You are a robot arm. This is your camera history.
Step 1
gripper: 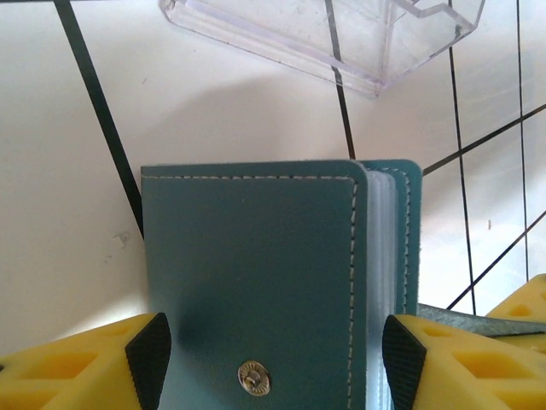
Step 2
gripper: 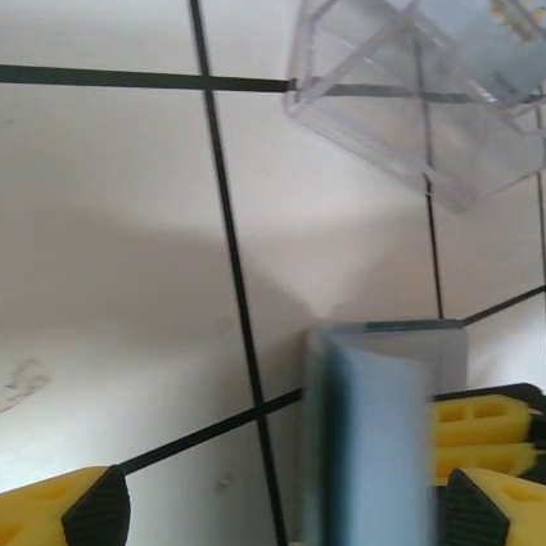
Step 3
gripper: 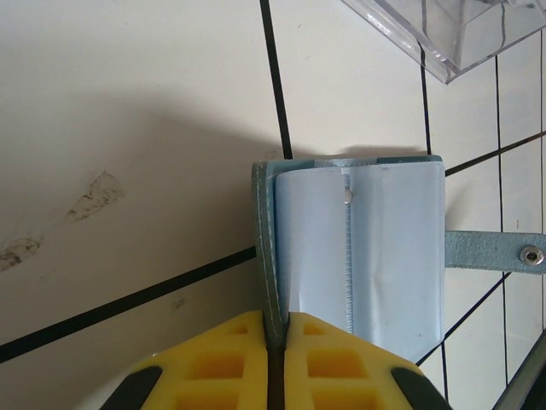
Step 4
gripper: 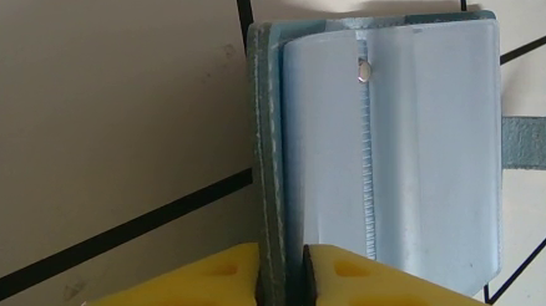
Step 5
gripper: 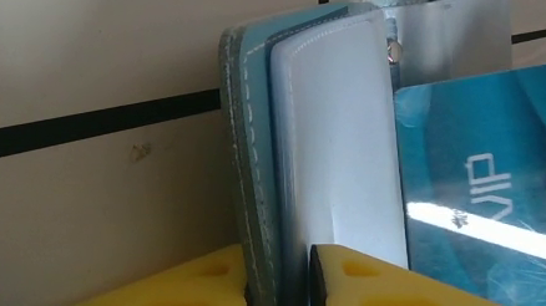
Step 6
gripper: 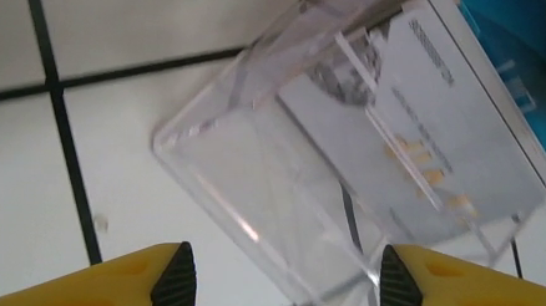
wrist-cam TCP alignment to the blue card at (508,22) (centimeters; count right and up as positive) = (7.2, 2.0)
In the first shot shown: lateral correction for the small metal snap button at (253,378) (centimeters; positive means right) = -0.6
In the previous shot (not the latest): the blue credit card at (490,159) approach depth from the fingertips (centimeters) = 4.4
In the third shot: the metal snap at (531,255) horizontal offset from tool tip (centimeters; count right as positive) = 11.6
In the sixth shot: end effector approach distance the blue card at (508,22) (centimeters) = 8.4
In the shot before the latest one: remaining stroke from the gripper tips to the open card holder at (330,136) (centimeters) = 1.6
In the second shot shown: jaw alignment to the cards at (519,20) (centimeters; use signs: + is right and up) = (8.2, 8.3)
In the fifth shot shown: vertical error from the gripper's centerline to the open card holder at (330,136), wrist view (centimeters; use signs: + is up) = 1.9
